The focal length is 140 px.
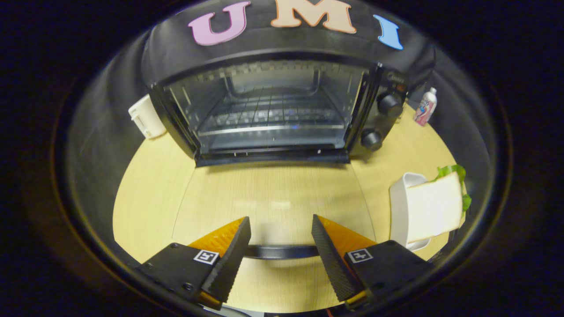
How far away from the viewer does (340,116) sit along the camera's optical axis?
0.699ft

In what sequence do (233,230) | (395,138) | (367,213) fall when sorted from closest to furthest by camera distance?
(233,230)
(367,213)
(395,138)

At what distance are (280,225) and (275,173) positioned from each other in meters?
0.10

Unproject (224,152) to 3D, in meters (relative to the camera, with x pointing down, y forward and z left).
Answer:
(-0.023, 0.224, 0.103)

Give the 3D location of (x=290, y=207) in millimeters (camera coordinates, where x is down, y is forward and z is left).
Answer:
(70, 196, -6)

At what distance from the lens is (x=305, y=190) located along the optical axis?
215 mm

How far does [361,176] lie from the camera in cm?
22.7

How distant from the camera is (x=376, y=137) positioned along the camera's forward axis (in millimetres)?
182

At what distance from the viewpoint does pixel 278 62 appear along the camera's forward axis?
4.39 inches

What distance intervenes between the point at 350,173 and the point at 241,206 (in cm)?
18.9

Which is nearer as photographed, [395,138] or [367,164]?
[367,164]

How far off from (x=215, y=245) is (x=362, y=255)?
100 millimetres

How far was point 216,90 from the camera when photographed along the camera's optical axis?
244 mm

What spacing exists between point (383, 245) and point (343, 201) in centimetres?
13.4

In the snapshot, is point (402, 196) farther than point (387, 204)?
No

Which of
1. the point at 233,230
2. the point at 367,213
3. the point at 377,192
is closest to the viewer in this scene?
the point at 233,230

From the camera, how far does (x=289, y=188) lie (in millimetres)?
219

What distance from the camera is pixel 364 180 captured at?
0.727 ft

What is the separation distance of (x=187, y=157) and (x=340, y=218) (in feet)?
1.06

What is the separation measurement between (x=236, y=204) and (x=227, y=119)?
0.662 feet

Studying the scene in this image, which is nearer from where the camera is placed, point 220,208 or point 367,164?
point 220,208

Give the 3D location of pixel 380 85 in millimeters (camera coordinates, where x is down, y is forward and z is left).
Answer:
(-106, 117, -111)

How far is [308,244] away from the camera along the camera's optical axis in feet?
0.51
